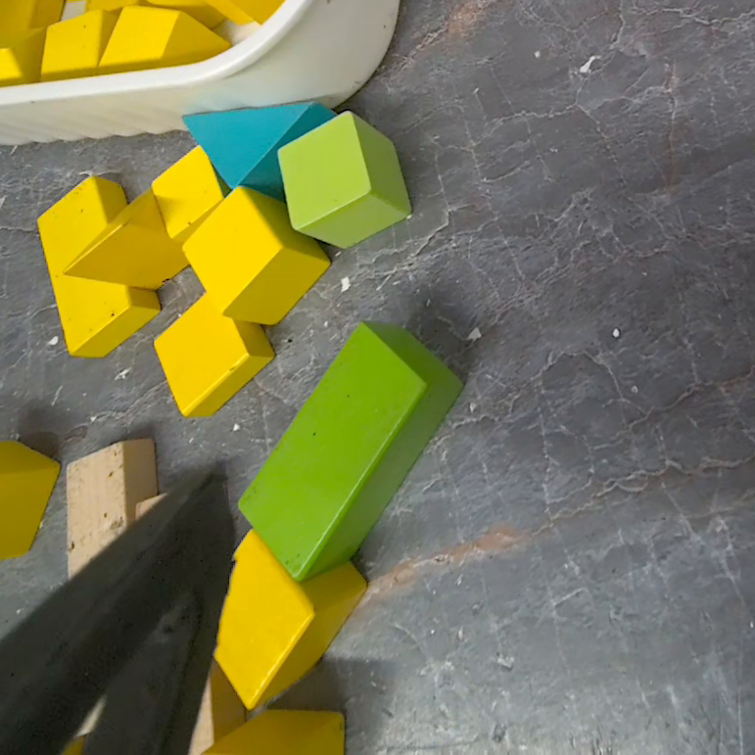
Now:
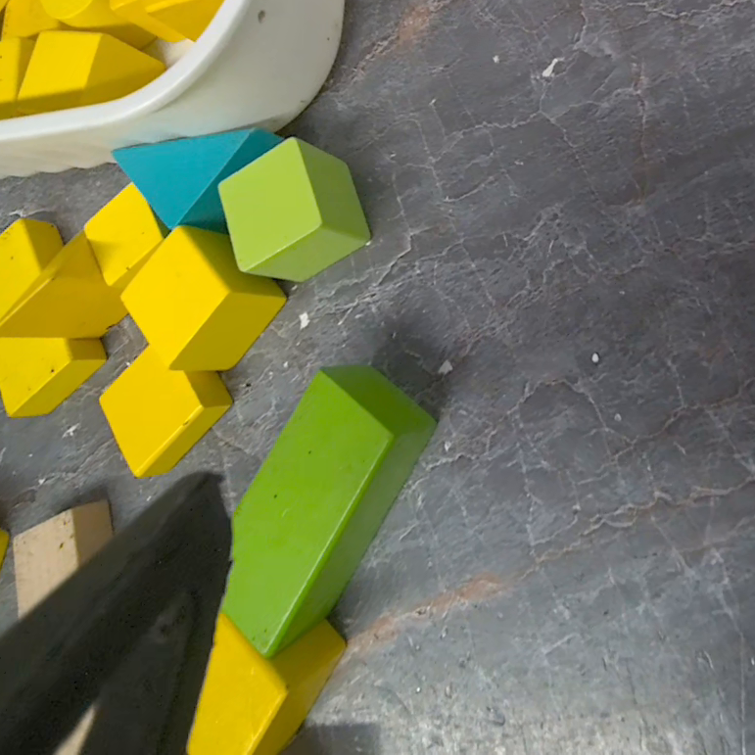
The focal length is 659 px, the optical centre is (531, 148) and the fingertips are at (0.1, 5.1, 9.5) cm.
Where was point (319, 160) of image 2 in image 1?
[370, 135]
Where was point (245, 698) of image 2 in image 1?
[275, 616]
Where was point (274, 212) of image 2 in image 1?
[328, 176]
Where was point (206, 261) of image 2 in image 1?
[262, 219]
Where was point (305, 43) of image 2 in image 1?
[364, 28]
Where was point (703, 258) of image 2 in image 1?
[723, 246]
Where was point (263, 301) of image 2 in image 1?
[310, 262]
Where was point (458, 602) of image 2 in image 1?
[475, 553]
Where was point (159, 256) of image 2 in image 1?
[219, 212]
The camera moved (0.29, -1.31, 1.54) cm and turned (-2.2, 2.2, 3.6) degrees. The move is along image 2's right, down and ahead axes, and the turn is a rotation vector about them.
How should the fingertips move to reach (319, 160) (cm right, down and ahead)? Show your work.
Match in image 1: (370, 135)
Lens distortion: small
Without the rotation = (370, 135) rotated by (2.2, -2.2, -3.6) degrees = (341, 120)
Disparity in y = 120 - 160 = -40 px
Pixels from centre = 120 - 148 = -28 px
Depth = (focal length * move down - pixels from centre * move ahead) / disparity = (659 * (-1.31) - (-28) * 1.54) / (-40) = (-863.29 - (-43.12)) / (-40) = -820.17 / (-40) = 20.5 cm
Right of the camera = (x - centre x) * depth / focal length = (319 - 531) * 20.5 / 659 = -6.6 cm
Down from the camera = (y - centre y) * depth / focal length = (160 - 148) * 20.5 / 659 = 0.4 cm
Offset = (right, down, depth) - fingertips = (-6.6, 0.4, 20.5) - (0.1, 5.1, 9.5) = (-6.7, -4.7, 11.0) cm
Between the fingers? no
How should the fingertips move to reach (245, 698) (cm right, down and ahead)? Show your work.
Match in image 1: (275, 616)
Lens distortion: small
Without the rotation = (275, 616) rotated by (2.2, -2.2, -3.6) degrees = (282, 601)
Disparity in y = 601 - 698 = -97 px
Pixels from centre = 601 - 148 = 453 px
Depth = (focal length * move down - pixels from centre * move ahead) / disparity = (659 * (-1.31) - 453 * 1.54) / (-97) = (-863.29 - 697.62) / (-97) = -1560.91 / (-97) = 16.1 cm
Right of the camera: about -7.0 cm
Down from the camera: about 12.6 cm
Offset = (right, down, depth) - fingertips = (-7.0, 12.6, 16.1) - (0.1, 5.1, 9.5) = (-7.1, 7.5, 6.6) cm
Between the fingers? no
